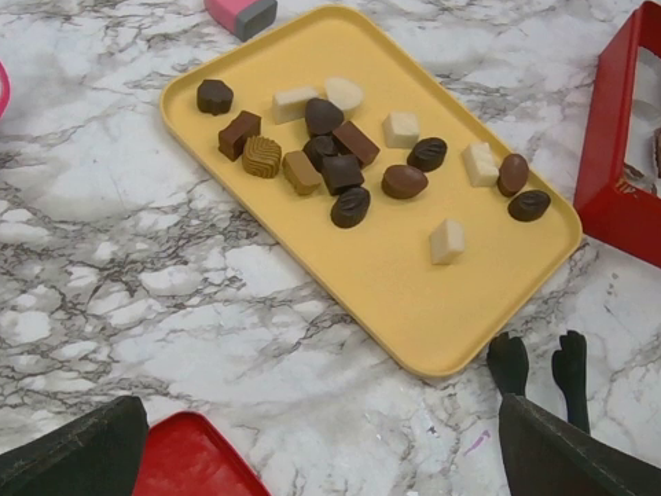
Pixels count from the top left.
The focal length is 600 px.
If the robot picked up the red box seen at (x=645, y=226), it would carry it to the yellow plastic tray seen at (x=430, y=308) by moving it to the left in the frame.
In this shot, the vertical image direction of the red box seen at (x=645, y=226) with respect to the yellow plastic tray seen at (x=430, y=308) is up.
